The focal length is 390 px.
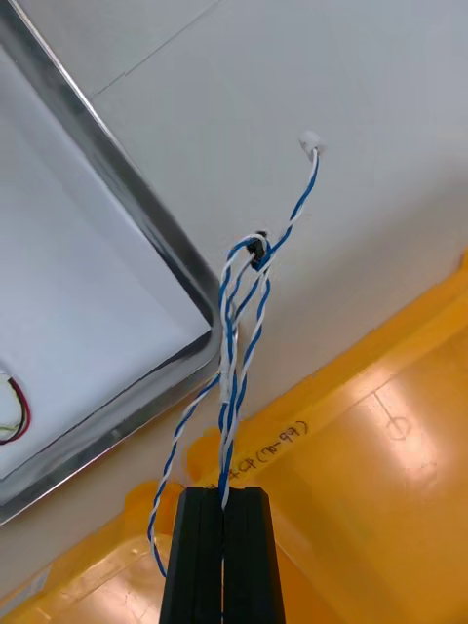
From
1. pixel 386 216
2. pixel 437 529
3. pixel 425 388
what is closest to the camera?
pixel 386 216

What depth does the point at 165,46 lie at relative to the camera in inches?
9.28

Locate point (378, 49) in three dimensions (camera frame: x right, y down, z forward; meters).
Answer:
(0.098, -0.169, 0.245)

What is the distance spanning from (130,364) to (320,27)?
0.252 meters

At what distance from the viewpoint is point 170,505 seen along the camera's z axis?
26.5 cm

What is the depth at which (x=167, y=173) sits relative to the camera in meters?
0.251

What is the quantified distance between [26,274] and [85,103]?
0.113m

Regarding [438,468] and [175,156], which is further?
[438,468]

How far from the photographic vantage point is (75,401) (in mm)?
272

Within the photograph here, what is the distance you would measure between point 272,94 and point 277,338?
0.535 feet

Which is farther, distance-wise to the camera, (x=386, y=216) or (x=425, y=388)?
(x=425, y=388)

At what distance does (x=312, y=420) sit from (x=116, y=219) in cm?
17.4

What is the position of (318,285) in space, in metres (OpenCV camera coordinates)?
(0.066, -0.019, 0.273)

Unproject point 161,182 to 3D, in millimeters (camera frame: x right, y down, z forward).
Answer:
(-42, -84, 252)

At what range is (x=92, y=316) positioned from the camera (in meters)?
0.261

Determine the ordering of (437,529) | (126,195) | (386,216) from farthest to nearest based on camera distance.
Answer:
1. (437,529)
2. (386,216)
3. (126,195)

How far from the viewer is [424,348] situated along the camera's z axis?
21.4 cm

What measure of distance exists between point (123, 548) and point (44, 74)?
272mm

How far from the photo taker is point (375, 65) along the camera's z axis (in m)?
0.246

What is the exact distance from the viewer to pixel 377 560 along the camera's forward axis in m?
0.320

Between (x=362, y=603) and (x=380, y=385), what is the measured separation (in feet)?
0.785

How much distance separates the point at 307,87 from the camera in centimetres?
24.6

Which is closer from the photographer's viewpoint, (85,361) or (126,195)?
(126,195)
